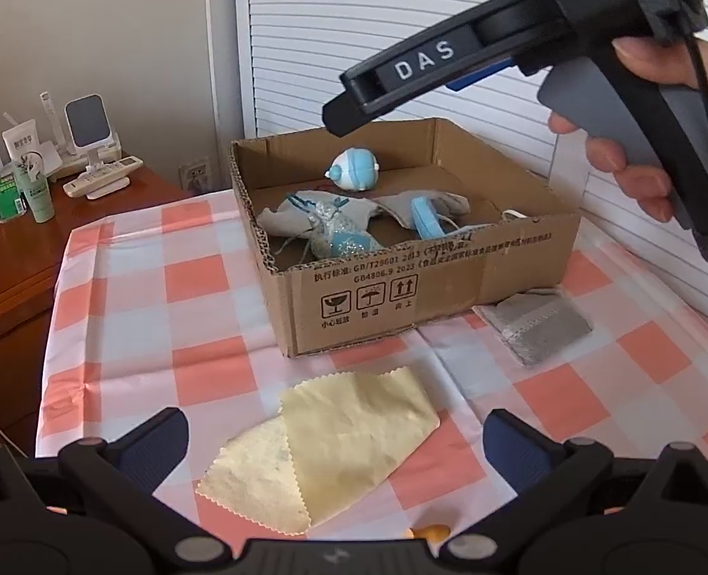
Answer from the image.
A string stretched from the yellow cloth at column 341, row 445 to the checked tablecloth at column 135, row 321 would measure 0.20 m.
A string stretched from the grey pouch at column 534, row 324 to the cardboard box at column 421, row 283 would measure 0.09 m.
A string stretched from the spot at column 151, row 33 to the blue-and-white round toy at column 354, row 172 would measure 0.67 m.
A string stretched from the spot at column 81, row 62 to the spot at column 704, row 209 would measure 0.96 m.
